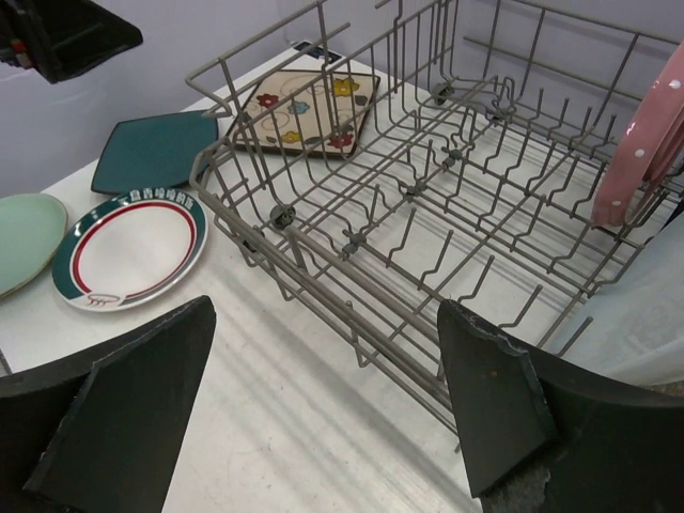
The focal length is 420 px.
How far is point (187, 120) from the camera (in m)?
0.680
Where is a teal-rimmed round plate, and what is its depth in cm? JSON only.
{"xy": [129, 250], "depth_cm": 54.5}
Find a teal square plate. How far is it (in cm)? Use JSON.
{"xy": [151, 152], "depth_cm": 64.4}
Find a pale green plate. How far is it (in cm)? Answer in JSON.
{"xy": [34, 219], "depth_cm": 59.7}
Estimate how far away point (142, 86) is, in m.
0.710
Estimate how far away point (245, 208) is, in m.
0.579
